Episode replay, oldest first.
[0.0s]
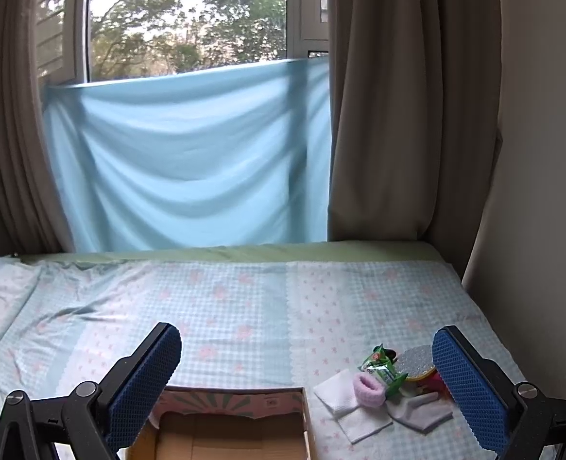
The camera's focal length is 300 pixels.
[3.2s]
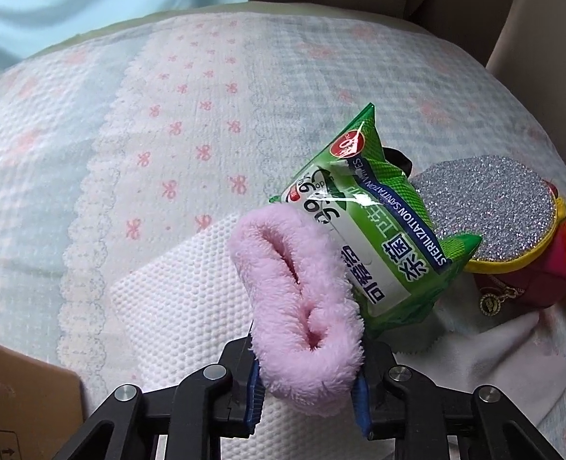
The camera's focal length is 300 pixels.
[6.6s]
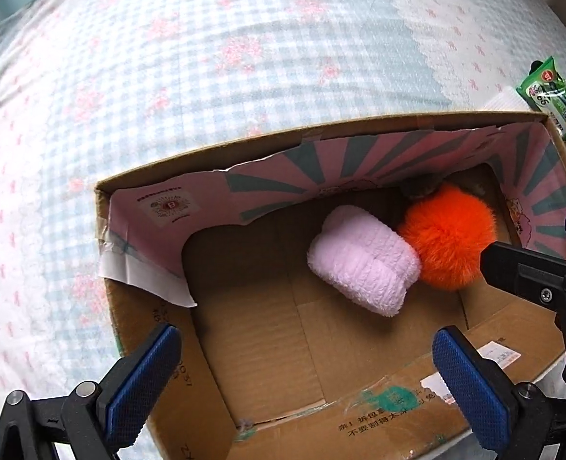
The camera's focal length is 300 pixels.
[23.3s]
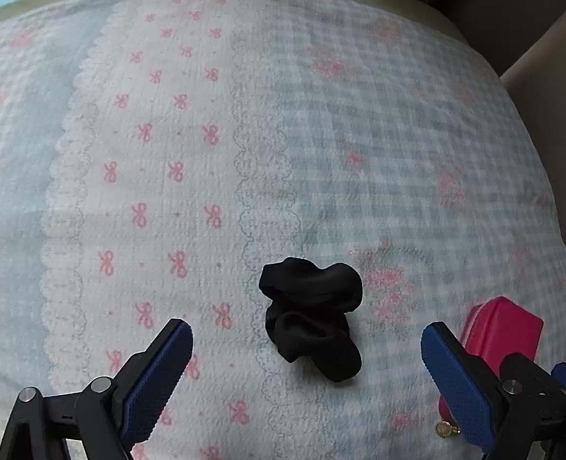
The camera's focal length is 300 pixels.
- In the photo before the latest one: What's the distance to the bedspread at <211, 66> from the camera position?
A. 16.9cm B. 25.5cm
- B.
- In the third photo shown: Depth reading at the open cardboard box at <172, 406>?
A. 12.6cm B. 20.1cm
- A.
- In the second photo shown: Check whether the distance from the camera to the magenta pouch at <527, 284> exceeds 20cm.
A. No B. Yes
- A.
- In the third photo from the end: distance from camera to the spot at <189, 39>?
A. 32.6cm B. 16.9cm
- A.
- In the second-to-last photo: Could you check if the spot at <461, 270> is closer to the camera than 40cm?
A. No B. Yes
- B.
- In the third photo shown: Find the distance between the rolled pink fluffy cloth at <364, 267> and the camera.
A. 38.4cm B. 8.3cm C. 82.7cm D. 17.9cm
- D.
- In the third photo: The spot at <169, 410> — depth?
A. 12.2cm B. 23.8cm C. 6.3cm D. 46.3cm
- A.
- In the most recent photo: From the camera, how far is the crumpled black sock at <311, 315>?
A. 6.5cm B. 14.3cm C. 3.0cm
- B.
